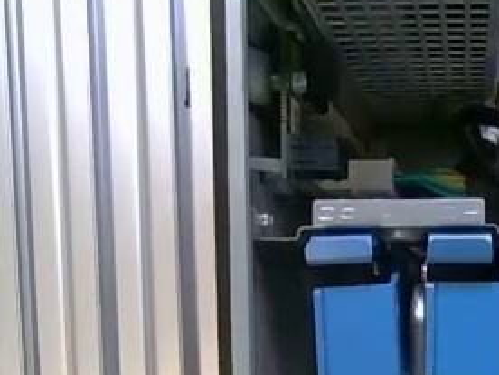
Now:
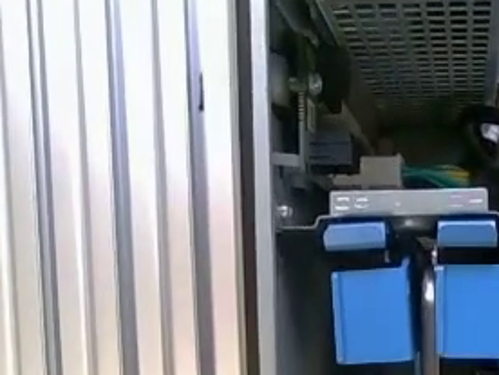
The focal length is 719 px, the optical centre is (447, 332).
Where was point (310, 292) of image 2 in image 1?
[292, 305]
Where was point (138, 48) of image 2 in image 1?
[121, 40]
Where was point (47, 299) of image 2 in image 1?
[25, 303]
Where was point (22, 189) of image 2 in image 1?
out of view
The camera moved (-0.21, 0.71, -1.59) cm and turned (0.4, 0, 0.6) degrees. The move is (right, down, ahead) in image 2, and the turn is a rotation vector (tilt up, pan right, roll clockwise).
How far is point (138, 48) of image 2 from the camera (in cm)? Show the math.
In image 1: (121, 40)
Lens distortion: small
With the camera's turn undone = (121, 40) rotated by (-0.4, 0, -0.6) degrees = (119, 49)
Shift in x = 119 - 138 = -19 px
Pixels from centre = 119 - 447 = -328 px
Depth = (focal length * move right - pixels from centre * move ahead) / shift = (719 * (-0.21) - (-328) * (-1.59)) / (-19) = (-150.99 - 521.52) / (-19) = -672.51 / (-19) = 35.4 cm
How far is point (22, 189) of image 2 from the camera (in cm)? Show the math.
In image 1: out of view, so can't triangulate
Depth by eye ~ 35.5 cm
